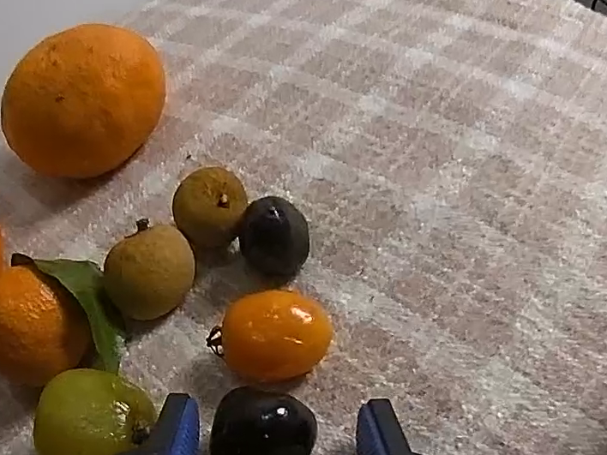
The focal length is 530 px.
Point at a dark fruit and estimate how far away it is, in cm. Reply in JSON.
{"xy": [261, 431], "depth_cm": 11.3}
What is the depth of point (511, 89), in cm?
18.6
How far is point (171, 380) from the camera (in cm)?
14.9
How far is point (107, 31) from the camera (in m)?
0.194
